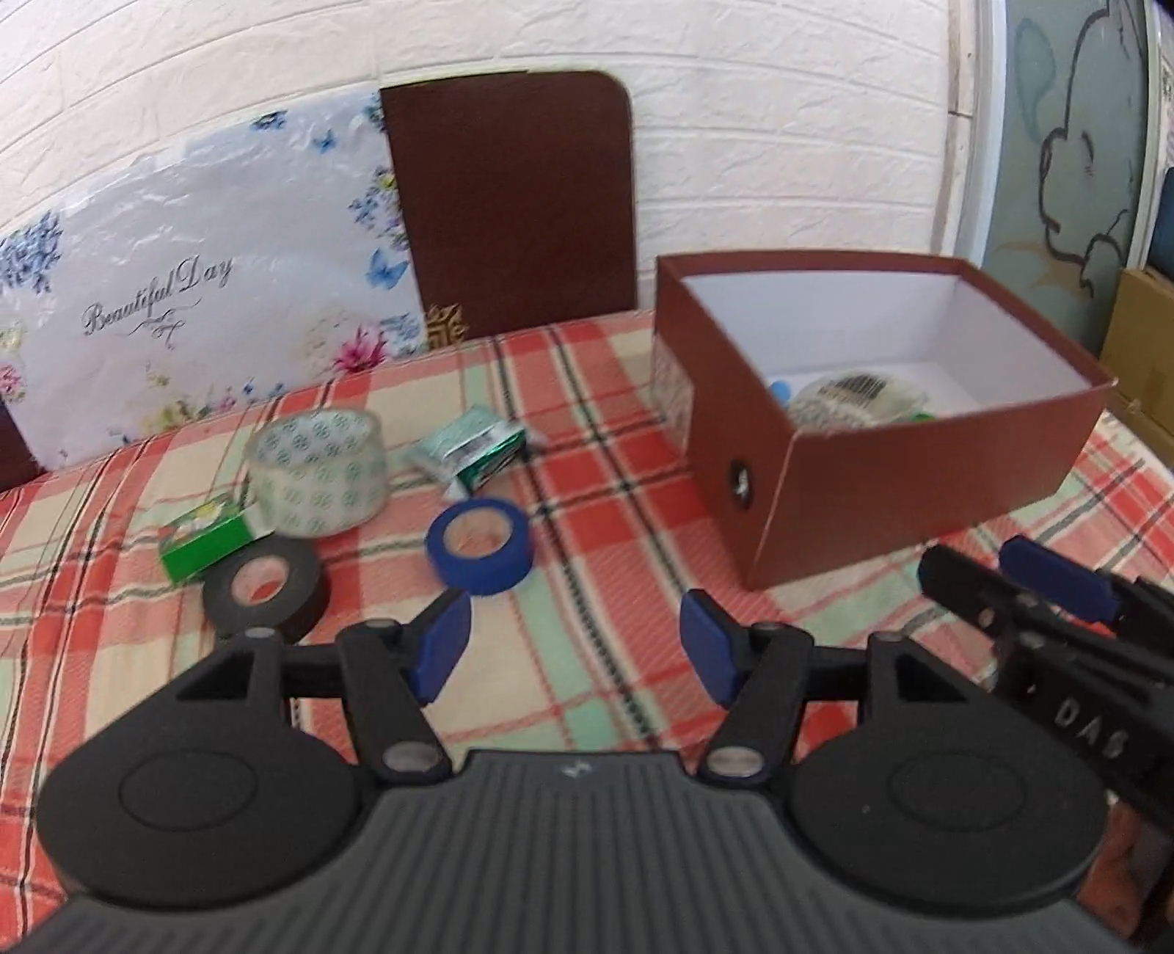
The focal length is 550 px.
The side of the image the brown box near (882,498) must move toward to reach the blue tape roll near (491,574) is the left.
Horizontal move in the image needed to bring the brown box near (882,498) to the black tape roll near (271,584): left.
